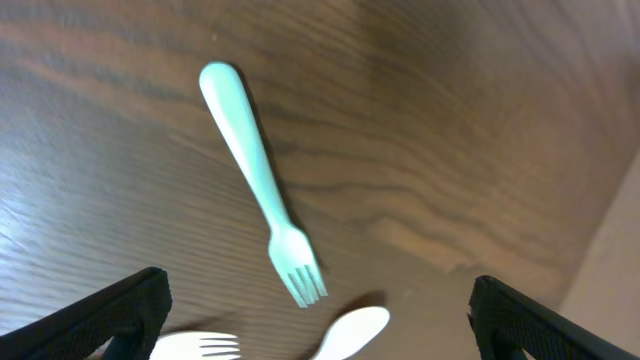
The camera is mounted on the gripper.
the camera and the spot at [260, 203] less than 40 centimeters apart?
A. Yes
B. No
A.
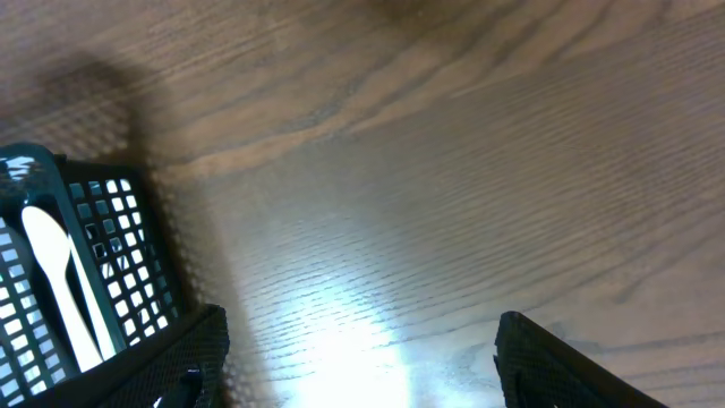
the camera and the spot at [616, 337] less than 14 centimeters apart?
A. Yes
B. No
B.
